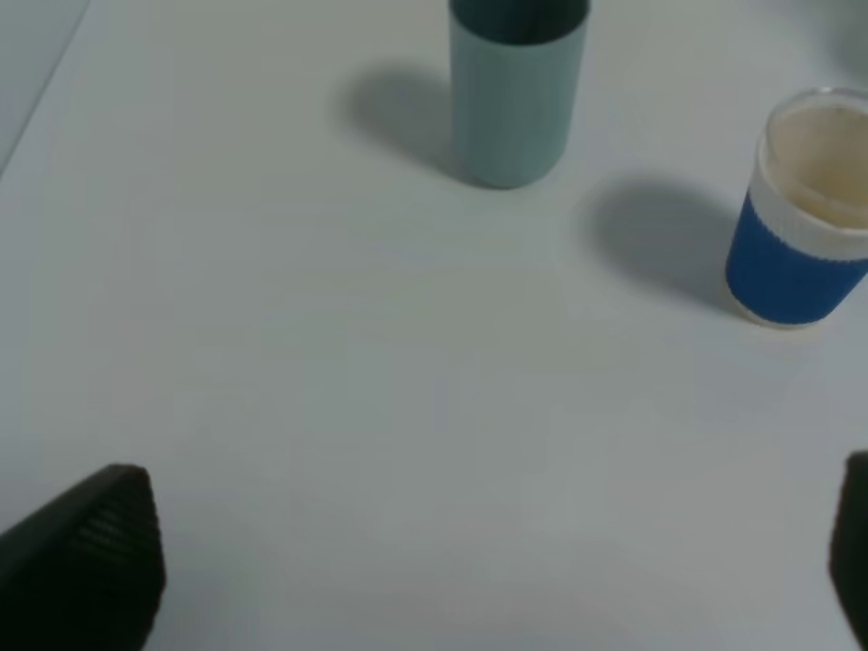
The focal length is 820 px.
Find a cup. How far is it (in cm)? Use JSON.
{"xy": [517, 48], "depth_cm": 35.9}
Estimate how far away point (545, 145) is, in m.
0.42
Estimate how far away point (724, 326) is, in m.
0.39
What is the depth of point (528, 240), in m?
0.42
